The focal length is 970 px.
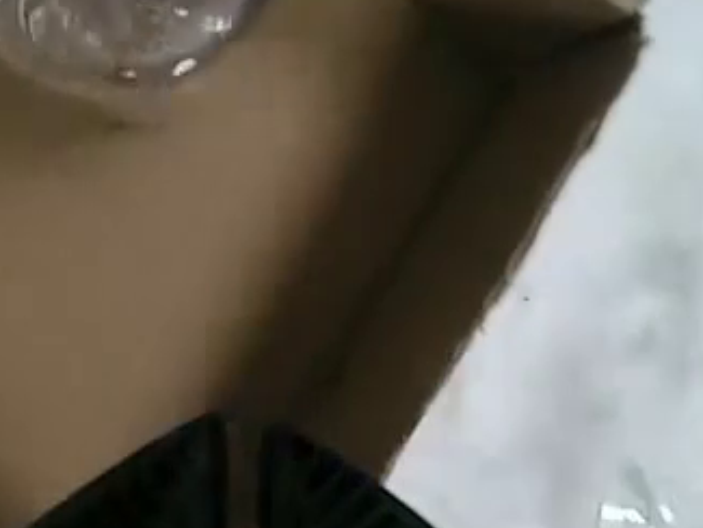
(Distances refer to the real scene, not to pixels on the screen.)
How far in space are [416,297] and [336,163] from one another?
3.8 centimetres

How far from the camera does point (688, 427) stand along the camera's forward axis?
21.4cm

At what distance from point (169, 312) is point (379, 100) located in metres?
0.062

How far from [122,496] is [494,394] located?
4.34 inches

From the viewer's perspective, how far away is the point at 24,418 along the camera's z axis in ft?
0.654

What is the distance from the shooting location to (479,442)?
0.212m

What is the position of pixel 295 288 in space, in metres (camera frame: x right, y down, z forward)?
(-0.012, 0.005, 0.206)

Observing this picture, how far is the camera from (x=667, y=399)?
21.3 cm

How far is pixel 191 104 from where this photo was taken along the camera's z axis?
20.2cm

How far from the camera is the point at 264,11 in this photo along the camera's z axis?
0.203 metres

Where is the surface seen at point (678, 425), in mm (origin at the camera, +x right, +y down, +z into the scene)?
(70, 35, 213)

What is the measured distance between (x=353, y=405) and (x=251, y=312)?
36mm

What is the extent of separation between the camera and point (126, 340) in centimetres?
20.2

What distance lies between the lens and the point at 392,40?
0.676 ft

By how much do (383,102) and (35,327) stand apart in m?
0.086

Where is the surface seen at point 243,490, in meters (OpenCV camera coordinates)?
(-0.023, 0.048, 0.205)

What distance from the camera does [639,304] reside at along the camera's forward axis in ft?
0.692

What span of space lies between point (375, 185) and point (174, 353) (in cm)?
5.5
